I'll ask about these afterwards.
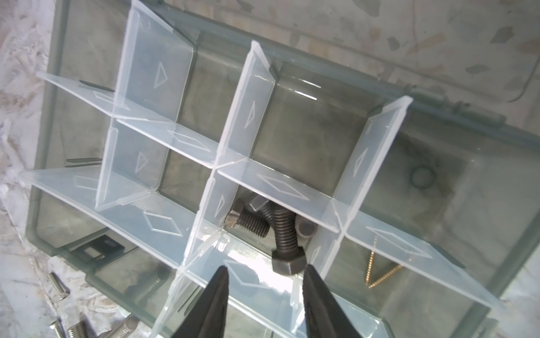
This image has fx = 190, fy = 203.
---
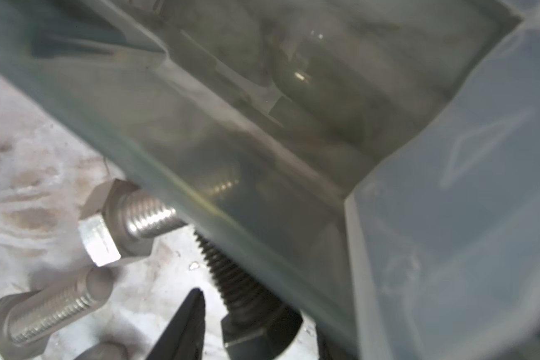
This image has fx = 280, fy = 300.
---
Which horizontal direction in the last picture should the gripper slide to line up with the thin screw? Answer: left
